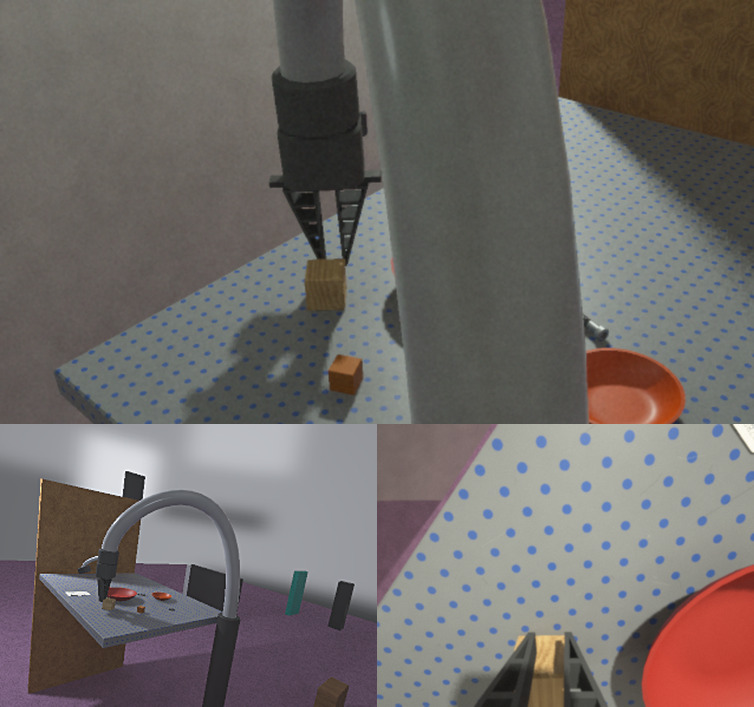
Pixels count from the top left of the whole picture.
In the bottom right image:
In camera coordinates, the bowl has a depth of 13.9 cm.
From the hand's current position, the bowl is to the right.
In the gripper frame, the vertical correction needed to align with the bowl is 2.4 cm down.
